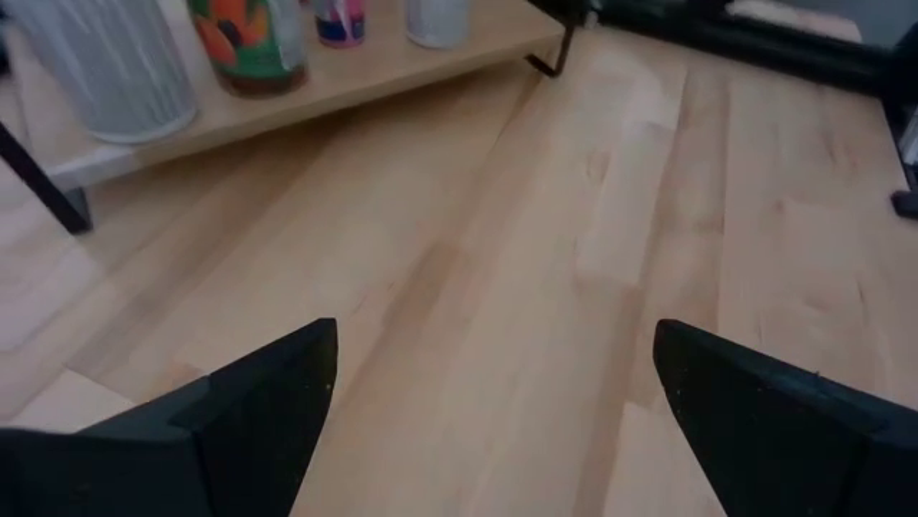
(1) fingertips—the pinkish bottle at (339, 23) distance?
Solution: 325mm
(2) fingertips—the white bottle at (441, 26) distance?
Solution: 324mm
